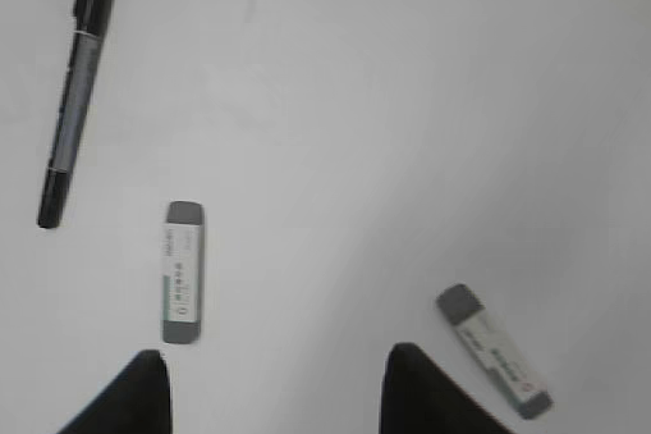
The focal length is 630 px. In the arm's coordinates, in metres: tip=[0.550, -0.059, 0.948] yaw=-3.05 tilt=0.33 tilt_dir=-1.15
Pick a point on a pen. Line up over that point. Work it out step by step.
Pen: pixel (95, 4)
Going straight down, the gripper lands at: (311, 280)
Error right in the image ~ -0.093 m
Error up in the image ~ 0.122 m
Image right, in the arm's axes = (cos(yaw), sin(yaw)) = (cos(-3.05), sin(-3.05)) = (-0.996, -0.091)
Image up, in the arm's axes = (-sin(yaw), cos(yaw)) = (0.091, -0.996)
Move = error right * image right + error up * image up = -0.093 * (-0.996, -0.091) + 0.122 * (0.091, -0.996) = (0.104, -0.113) m
Goal = tip + move = (0.550, -0.059) + (0.104, -0.113) = (0.654, -0.172) m
Length of the move = sqrt(0.104**2 + (-0.113)**2) = 0.154 m
Already lined up (within 0.02 m)? 0.154 >= 0.02, so no
